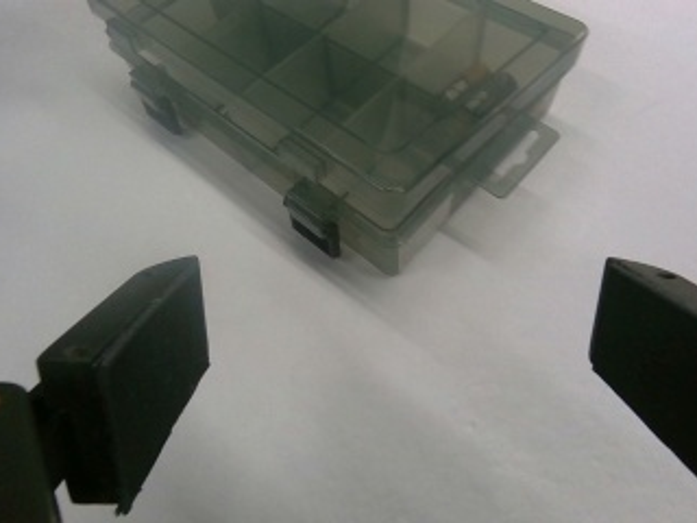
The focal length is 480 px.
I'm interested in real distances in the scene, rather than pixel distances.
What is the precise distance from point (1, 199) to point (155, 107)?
10.0 cm

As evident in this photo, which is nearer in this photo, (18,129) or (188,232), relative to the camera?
(188,232)

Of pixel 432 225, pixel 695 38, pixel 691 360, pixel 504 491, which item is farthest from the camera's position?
pixel 695 38

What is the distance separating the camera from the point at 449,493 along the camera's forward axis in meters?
0.170

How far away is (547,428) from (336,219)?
0.375 ft

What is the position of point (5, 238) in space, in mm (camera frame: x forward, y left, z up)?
(246, 178, 12)

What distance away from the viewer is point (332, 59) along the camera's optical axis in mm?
237

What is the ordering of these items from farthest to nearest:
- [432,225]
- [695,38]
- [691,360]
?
[695,38] → [432,225] → [691,360]

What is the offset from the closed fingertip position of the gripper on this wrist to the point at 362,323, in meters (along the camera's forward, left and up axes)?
(0.092, 0.004, -0.020)

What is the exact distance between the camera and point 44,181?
262 mm

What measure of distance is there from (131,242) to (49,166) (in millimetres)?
81

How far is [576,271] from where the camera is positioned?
20.4cm

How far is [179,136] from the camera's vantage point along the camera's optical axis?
26.7 centimetres

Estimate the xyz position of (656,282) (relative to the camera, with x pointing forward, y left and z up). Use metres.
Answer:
(0.083, -0.055, -0.004)

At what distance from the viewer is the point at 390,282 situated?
0.211 m

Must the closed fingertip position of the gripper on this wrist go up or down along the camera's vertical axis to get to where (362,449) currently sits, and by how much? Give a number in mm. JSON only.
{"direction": "down", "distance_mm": 65}

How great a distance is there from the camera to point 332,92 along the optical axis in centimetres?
25.8

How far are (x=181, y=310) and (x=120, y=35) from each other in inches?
9.02

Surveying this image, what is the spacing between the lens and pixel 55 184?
0.260 meters

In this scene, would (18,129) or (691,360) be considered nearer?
(691,360)

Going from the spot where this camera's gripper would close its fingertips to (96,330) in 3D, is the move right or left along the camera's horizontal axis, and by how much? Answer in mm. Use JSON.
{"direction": "left", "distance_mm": 48}

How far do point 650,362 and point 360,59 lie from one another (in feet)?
0.601

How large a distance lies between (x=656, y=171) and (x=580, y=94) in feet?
0.190

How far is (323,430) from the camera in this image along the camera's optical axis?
0.185m

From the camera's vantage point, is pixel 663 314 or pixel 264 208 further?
pixel 264 208

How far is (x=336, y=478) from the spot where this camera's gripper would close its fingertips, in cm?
9.9

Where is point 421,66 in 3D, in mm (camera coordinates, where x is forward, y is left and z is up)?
(225, -35, 93)
